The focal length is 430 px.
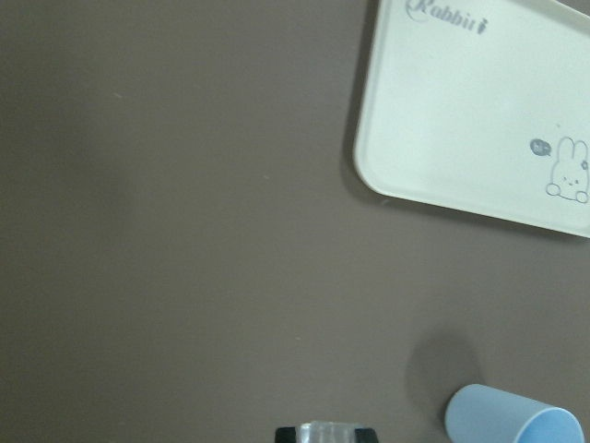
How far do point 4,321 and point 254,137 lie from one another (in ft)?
0.676

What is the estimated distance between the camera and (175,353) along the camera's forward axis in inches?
11.94

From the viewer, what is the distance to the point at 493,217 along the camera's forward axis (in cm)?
39.9

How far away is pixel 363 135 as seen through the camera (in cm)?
35.0

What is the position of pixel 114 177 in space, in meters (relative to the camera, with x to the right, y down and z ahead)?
(-0.122, -0.031, 0.290)

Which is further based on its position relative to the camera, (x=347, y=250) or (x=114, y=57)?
(x=347, y=250)

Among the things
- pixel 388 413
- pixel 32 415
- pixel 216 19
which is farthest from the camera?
pixel 388 413

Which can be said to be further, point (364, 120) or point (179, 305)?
point (364, 120)

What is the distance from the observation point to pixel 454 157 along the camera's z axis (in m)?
0.383

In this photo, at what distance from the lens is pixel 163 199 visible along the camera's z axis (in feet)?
0.988

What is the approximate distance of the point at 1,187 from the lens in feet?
0.879

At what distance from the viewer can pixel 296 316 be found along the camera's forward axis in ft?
1.096

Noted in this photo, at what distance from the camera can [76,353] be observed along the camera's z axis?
0.282 meters

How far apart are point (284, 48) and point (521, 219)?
26.6 centimetres

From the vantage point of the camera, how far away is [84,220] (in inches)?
11.19

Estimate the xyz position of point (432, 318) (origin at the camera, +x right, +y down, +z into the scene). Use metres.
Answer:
(0.121, 0.083, 0.377)

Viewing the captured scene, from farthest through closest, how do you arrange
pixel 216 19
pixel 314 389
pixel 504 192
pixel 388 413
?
pixel 504 192 → pixel 388 413 → pixel 314 389 → pixel 216 19

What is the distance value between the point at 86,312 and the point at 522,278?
0.379 metres

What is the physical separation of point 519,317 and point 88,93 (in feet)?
1.360

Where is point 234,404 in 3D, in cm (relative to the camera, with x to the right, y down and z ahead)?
(-4.5, 13.4, 31.8)

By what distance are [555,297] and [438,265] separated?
14.6 centimetres

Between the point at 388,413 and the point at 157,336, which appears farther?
the point at 388,413

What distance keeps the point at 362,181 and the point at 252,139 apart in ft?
0.320
